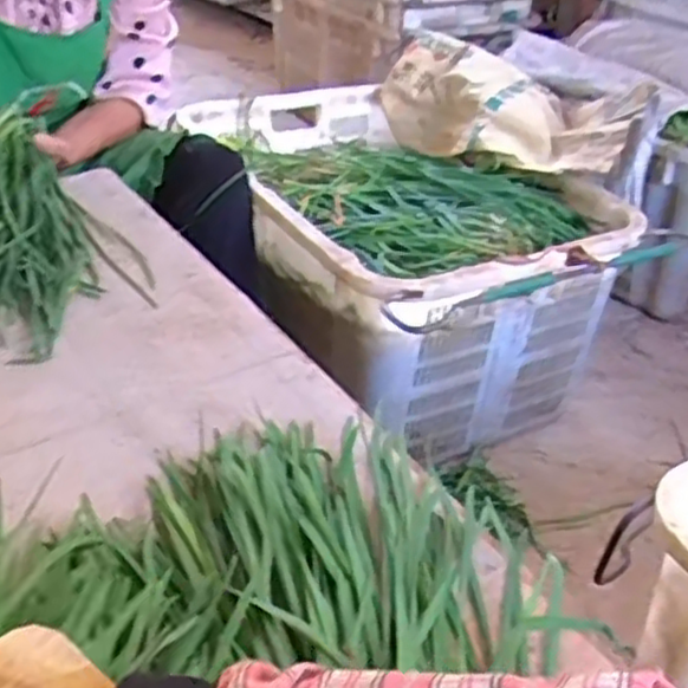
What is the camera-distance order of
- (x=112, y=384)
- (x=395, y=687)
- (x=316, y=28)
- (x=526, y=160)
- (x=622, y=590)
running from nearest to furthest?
(x=395, y=687), (x=112, y=384), (x=622, y=590), (x=526, y=160), (x=316, y=28)

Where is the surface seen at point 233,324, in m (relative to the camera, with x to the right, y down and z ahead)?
(-0.104, -0.018, 0.812)

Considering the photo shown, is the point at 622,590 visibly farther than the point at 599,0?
No

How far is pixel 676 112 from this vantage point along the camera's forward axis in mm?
1423

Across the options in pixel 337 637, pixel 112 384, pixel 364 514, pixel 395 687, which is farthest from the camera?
pixel 112 384

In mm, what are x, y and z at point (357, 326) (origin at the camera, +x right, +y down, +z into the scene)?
(17, -21, 1063)

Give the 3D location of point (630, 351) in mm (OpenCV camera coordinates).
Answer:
(495, 13, 1477)

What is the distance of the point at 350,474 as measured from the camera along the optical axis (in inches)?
26.14

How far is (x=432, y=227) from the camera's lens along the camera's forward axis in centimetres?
118.7

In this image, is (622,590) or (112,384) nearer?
(112,384)

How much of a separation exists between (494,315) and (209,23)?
1.804 m

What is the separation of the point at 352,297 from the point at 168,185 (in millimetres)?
307

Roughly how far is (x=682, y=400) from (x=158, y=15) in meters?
0.982

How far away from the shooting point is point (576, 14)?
2.033 m

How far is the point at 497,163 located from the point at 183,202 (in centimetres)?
47.2

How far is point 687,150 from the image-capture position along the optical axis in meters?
1.353

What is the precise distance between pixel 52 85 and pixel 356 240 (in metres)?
0.445

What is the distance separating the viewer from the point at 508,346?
3.739 feet

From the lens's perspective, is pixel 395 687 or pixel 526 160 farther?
pixel 526 160

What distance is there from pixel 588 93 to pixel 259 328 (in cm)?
90.8

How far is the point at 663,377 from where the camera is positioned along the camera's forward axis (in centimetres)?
142.2

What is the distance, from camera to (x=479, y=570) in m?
0.603

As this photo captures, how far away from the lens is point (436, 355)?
3.539 ft
